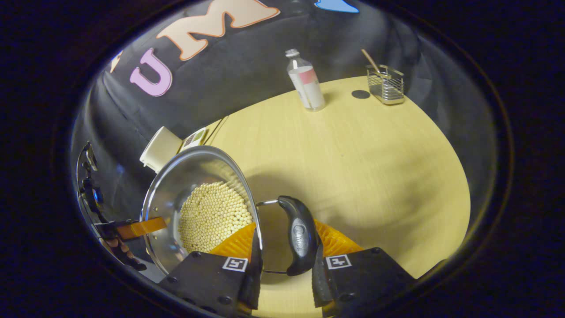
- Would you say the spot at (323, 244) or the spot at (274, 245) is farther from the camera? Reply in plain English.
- Checking the spot at (323, 244) against the spot at (274, 245), the farther from the camera turns out to be the spot at (274, 245).
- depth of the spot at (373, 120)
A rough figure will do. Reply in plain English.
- The spot at (373, 120) has a depth from the camera of 263 mm.
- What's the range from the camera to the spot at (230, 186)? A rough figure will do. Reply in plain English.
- The depth of the spot at (230, 186) is 212 mm.
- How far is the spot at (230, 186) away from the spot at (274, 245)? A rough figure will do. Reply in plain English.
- A string stretched from the spot at (230, 186) to the spot at (274, 245) would measure 134 mm.
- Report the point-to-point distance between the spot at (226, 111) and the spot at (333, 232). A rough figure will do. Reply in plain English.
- The spot at (226, 111) and the spot at (333, 232) are 623 mm apart.
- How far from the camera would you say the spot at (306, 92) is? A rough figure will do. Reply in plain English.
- The distance between the lens and the spot at (306, 92) is 306 mm.
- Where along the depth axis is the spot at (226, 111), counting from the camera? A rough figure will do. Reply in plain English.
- The camera sees the spot at (226, 111) at a depth of 550 mm.
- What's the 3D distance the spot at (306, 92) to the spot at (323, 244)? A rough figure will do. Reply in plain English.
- The distance of the spot at (306, 92) from the spot at (323, 244) is about 345 mm.
